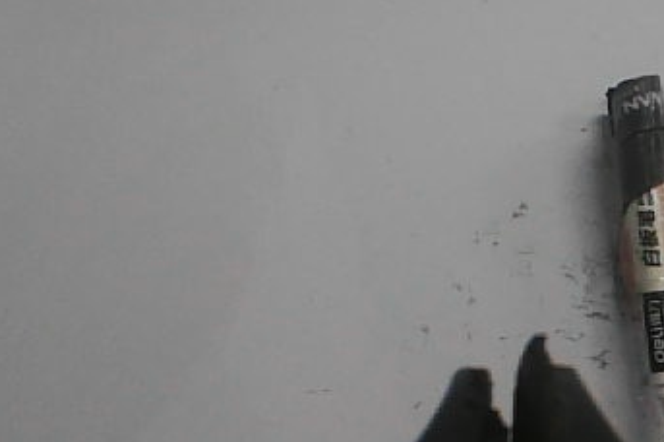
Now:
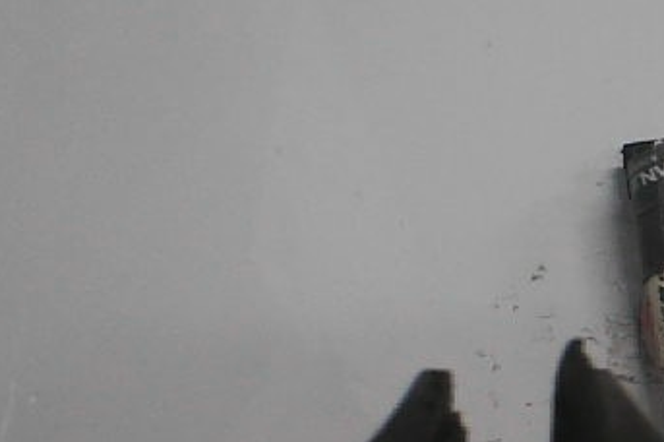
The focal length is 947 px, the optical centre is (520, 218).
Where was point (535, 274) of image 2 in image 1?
[516, 212]
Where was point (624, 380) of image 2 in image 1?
[600, 318]
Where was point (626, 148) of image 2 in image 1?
[610, 91]
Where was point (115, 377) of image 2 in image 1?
[88, 297]
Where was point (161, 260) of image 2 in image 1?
[148, 186]
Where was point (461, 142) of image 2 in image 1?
[452, 86]
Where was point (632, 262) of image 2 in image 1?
[612, 202]
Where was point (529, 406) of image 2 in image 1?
[504, 340]
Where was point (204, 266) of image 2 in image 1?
[190, 193]
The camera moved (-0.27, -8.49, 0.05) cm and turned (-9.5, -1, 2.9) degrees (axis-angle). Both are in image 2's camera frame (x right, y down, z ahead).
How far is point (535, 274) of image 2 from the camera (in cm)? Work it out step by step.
Match in image 1: (516, 212)
Lens distortion: small
Without the rotation = (516, 212) rotated by (9.5, 1, -2.9) degrees = (528, 53)
Shift in y = 53 − 274 = -221 px
Pixels from centre = 53 − 218 = -165 px
Depth = (focal length × move down − pixels from centre × move ahead) ÷ shift = (947 × (-8.49) − (-165) × 0.05) ÷ (-221) = (-8040.03 − (-8.25)) ÷ (-221) = -8031.78 ÷ (-221) = 36.3 cm
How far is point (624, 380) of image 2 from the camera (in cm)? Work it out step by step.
Match in image 1: (600, 318)
Lens distortion: small
Without the rotation = (600, 318) rotated by (9.5, 1, -2.9) degrees = (617, 156)
Shift in y = 156 − 380 = -224 px
Pixels from centre = 156 − 218 = -62 px
Depth = (focal length × move down − pixels from centre × move ahead) ÷ shift = (947 × (-8.49) − (-62) × 0.05) ÷ (-224) = (-8040.03 − (-3.1)) ÷ (-224) = -8036.93 ÷ (-224) = 35.9 cm
